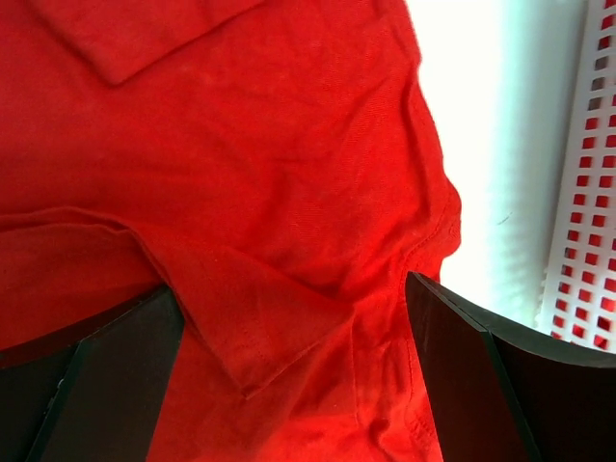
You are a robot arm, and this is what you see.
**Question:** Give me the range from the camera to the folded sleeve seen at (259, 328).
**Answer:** Roughly 15.8 cm from the viewpoint.

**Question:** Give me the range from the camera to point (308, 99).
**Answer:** Roughly 16.0 cm from the viewpoint.

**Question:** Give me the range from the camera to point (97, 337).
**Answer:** Roughly 8.7 cm from the viewpoint.

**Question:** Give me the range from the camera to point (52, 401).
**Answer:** Roughly 7.2 cm from the viewpoint.

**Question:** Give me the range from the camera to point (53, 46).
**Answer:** Roughly 12.2 cm from the viewpoint.

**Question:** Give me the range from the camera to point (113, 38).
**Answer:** Roughly 12.8 cm from the viewpoint.

